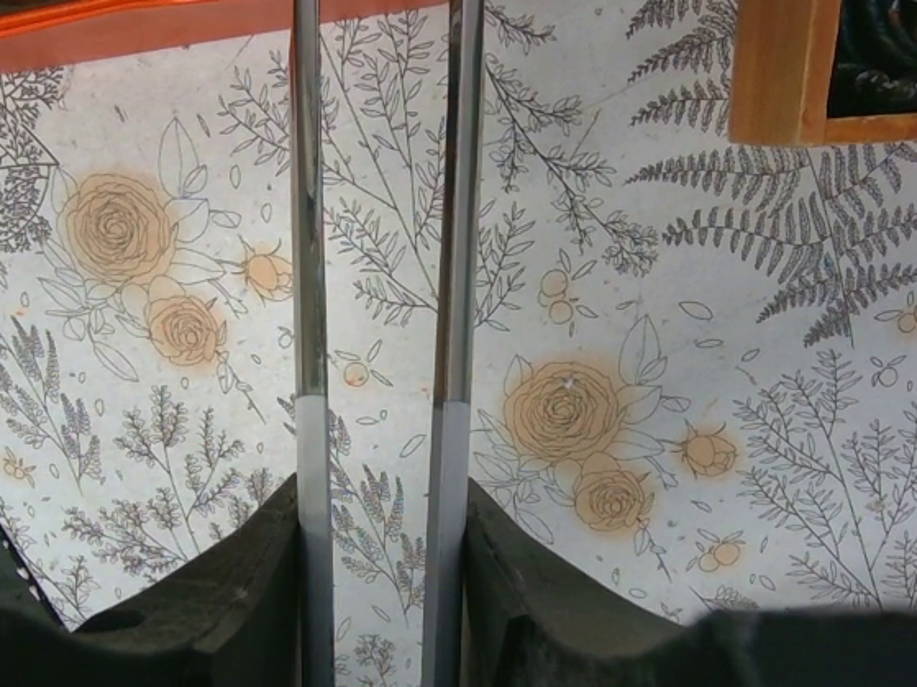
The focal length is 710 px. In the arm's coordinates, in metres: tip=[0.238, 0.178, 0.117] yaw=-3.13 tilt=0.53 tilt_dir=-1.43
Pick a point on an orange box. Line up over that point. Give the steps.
Orange box: pixel (20, 48)
Where the gripper would land: (410, 345)
Error right in the image ≈ -0.106 m
Error up in the image ≈ 0.095 m
Image right, in the arm's axes = (cos(yaw), sin(yaw)) = (cos(-3.13), sin(-3.13)) = (-1.000, -0.012)
Image up, in the arm's axes = (-sin(yaw), cos(yaw)) = (0.012, -1.000)
Move = error right × image right + error up × image up = -0.106 × (-1.000, -0.012) + 0.095 × (0.012, -1.000) = (0.107, -0.094) m
Target = tip + move = (0.238, 0.178) + (0.107, -0.094) = (0.345, 0.084) m
Distance to move = √(0.107² + (-0.094)²) = 0.142 m
Lined up before moving (within 0.02 m)? 0.142 ≥ 0.02, so no
